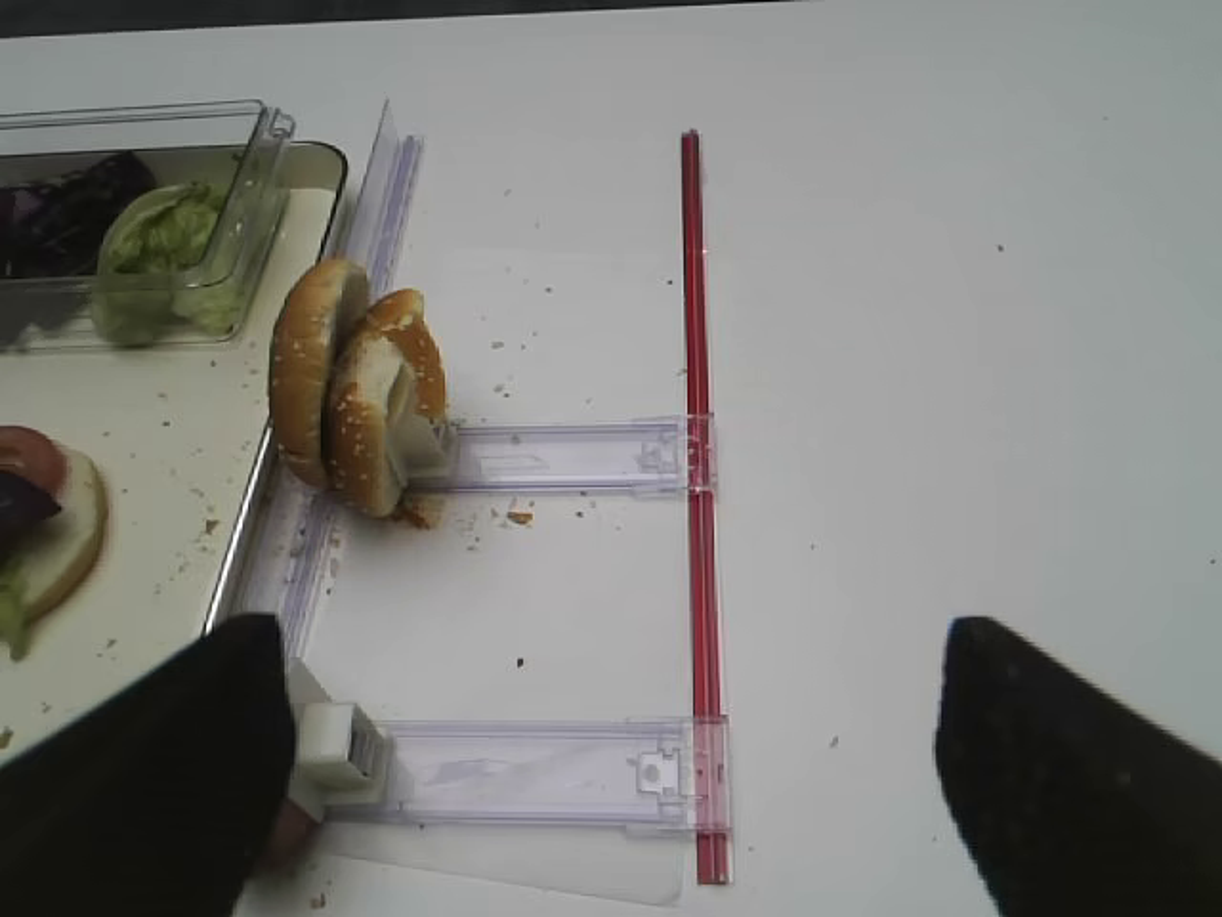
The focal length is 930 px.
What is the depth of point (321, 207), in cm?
52.1
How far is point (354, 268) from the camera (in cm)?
37.1
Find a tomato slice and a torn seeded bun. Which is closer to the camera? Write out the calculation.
Tomato slice: pixel (31, 457), depth ≈ 39.8 cm
Torn seeded bun: pixel (329, 300), depth ≈ 35.3 cm
Compare the depths: 35.3 < 39.8
Answer: torn seeded bun
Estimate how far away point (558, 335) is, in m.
0.46
